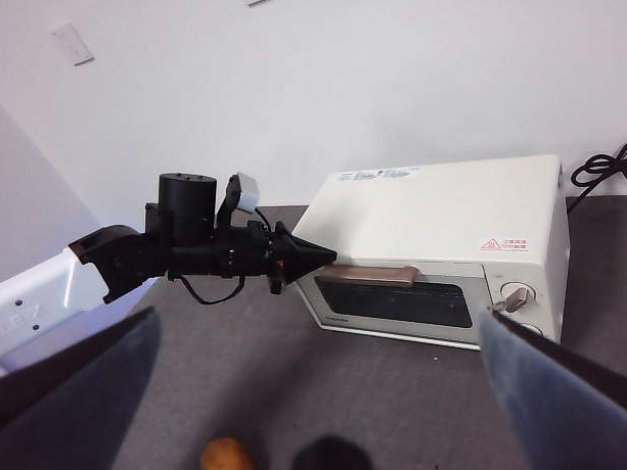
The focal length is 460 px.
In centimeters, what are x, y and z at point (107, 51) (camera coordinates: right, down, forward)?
(-47.6, -42.7, 108.2)

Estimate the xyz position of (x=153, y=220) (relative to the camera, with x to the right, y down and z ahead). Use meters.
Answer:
(-0.176, -0.016, 0.515)

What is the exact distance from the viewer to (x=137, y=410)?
0.100 metres

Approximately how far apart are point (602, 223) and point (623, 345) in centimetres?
24.3

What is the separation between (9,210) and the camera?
1.397m

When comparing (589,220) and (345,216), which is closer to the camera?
(345,216)

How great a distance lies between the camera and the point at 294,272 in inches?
23.09

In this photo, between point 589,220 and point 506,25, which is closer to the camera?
point 506,25

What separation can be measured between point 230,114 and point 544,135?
0.652m

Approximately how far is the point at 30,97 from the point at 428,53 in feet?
3.778

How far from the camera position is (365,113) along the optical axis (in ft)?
2.935

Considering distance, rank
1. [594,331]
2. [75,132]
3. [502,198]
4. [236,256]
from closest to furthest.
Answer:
[236,256]
[502,198]
[594,331]
[75,132]

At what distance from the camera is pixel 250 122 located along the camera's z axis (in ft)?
3.418

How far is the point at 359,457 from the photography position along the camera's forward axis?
612mm

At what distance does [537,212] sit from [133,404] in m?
0.537

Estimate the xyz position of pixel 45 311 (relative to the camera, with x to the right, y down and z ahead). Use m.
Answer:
(-0.260, 0.074, 0.459)

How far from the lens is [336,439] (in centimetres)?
64.3

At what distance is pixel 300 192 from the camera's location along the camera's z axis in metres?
1.132

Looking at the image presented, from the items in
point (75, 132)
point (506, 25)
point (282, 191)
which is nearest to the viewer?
point (506, 25)

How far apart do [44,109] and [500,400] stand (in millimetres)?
1532

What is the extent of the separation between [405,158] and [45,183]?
116.4 centimetres

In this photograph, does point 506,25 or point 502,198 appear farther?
point 506,25

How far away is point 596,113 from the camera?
0.712 m
